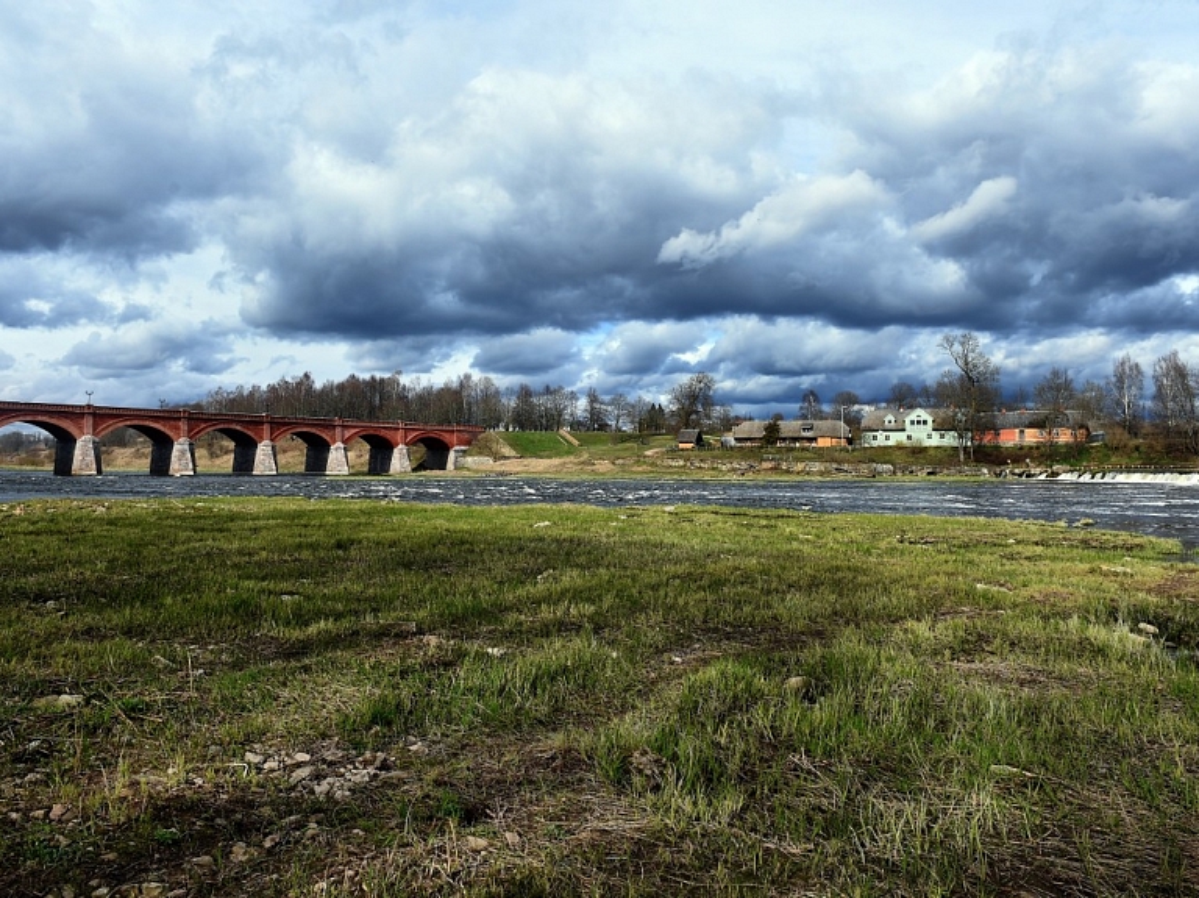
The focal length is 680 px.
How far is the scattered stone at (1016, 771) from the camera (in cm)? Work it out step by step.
Opposite edges: (989, 766), (1036, 777)
Physical size ≈ 34.4 cm
Size in pixels = √((1036 − 989)² + (777 − 766)²) = 48 px
Distance from the camera = focal length × physical size / size in pixels = 680 × 34.4 / 48 = 487.3 cm
